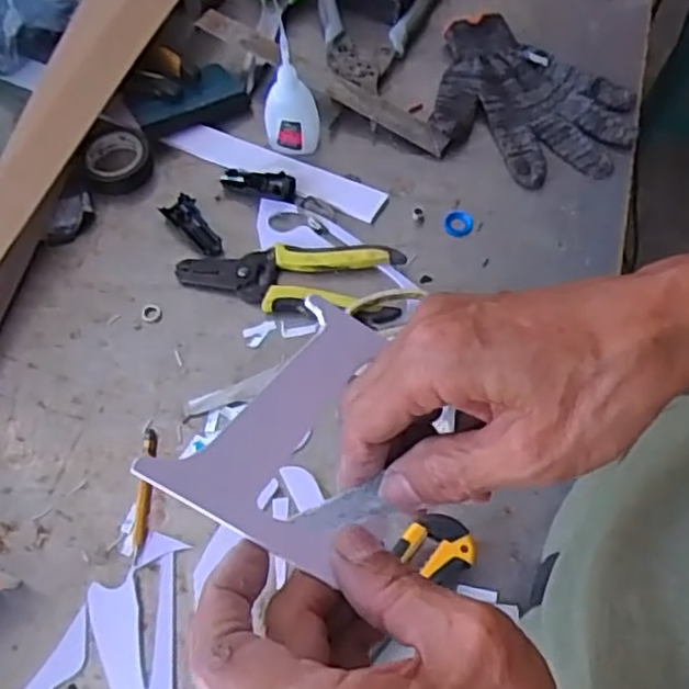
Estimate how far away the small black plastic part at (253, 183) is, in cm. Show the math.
Edge pixels: (220, 176), (296, 188)
True span: about 6.4 cm
Span in the image = sqrt((296 - 220)^2 + (188 - 176)^2) = 77 px
Focal length: about 740 px
Distance from the camera = focal length * true span / span in the image = 740 * 6.4 / 77 = 61.5 cm
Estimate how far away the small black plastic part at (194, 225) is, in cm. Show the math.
Edge pixels: (176, 200), (221, 255)
True span: about 5.8 cm
Span in the image = sqrt((221 - 176)^2 + (255 - 200)^2) = 71 px
Distance from the camera = focal length * true span / span in the image = 740 * 5.8 / 71 = 60.5 cm
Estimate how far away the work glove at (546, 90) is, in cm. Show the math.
Edge pixels: (444, 34), (634, 144)
True span: about 19.2 cm
Span in the image = sqrt((634 - 444)^2 + (144 - 34)^2) = 220 px
Distance from the camera = focal length * true span / span in the image = 740 * 19.2 / 220 = 64.6 cm
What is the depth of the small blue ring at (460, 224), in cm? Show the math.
Edge pixels: (443, 224), (473, 224)
True span: about 2.5 cm
Span in the image = 473 - 443 = 30 px
Distance from the camera = focal length * true span / span in the image = 740 * 2.5 / 30 = 61.7 cm
